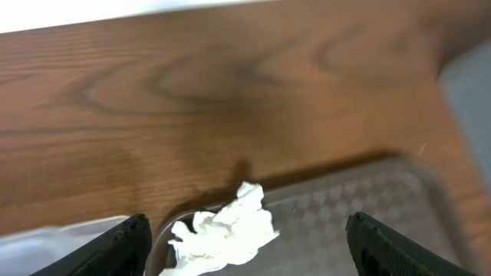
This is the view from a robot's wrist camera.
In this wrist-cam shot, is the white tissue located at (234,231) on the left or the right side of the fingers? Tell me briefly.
Left.
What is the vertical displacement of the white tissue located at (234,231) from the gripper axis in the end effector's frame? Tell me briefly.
Offset is 110 millimeters down.
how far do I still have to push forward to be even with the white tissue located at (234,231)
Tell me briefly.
Around 102 millimeters to go.
